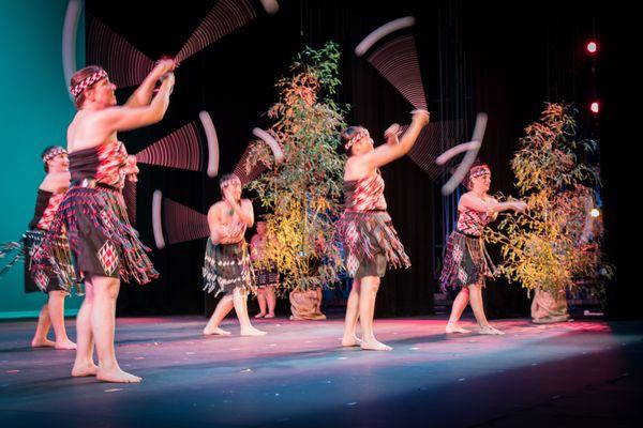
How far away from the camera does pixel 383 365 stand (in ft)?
15.6

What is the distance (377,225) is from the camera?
18.9 ft

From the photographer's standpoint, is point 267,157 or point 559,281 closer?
point 559,281

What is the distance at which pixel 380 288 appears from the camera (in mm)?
10781

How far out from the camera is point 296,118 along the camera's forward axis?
10.8 m

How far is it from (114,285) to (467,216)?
396 centimetres

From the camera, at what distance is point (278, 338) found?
707 centimetres

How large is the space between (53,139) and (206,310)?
2.92 metres

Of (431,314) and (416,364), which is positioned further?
(431,314)

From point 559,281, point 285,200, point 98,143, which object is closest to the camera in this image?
point 98,143

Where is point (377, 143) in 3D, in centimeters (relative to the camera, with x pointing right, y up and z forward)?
(70, 87, 1075)

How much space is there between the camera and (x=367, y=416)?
3.11m

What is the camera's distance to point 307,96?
1077 cm

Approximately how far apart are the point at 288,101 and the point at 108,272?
6.93m

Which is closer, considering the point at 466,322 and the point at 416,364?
the point at 416,364

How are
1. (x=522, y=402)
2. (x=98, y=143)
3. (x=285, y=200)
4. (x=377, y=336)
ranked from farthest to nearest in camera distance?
(x=285, y=200)
(x=377, y=336)
(x=98, y=143)
(x=522, y=402)

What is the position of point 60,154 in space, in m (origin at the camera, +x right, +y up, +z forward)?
(-1.87, 0.43, 6.18)

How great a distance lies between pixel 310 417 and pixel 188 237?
31.5 ft

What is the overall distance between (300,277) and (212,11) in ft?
12.7

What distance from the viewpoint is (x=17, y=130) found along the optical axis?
1069 centimetres

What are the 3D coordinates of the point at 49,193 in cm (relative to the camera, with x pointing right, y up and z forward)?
(-193, 15, 611)

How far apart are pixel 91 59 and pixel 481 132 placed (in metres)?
5.12

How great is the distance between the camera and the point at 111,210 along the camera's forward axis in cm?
422
